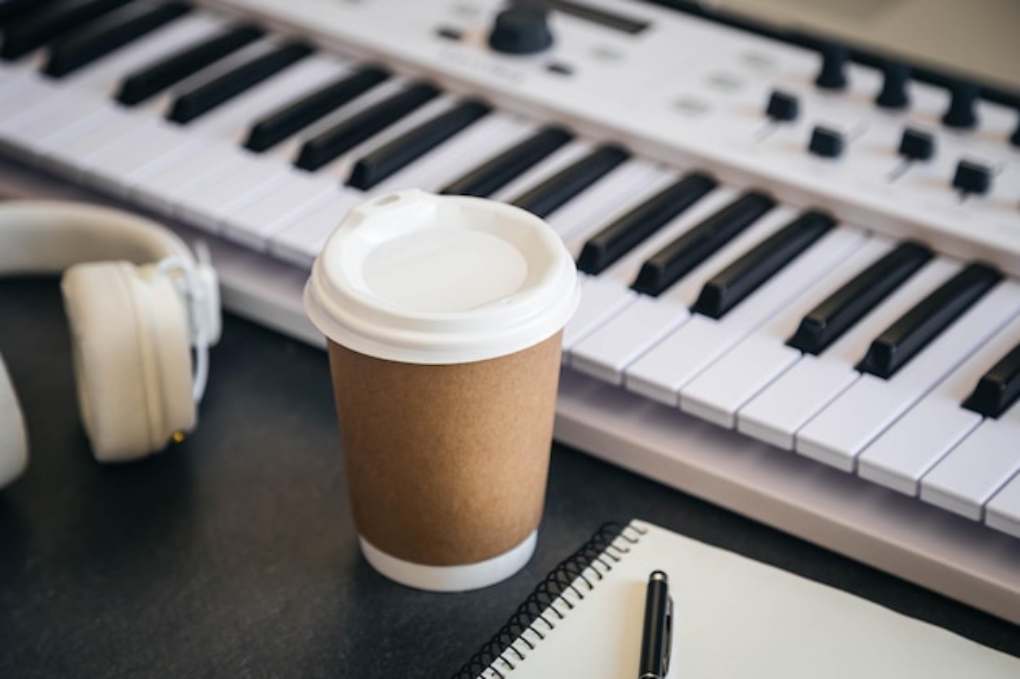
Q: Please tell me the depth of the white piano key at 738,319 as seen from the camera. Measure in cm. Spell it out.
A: eighty-eight centimetres
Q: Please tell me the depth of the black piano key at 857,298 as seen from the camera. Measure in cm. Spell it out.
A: eighty-eight centimetres
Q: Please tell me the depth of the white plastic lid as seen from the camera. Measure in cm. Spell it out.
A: seventy-five centimetres
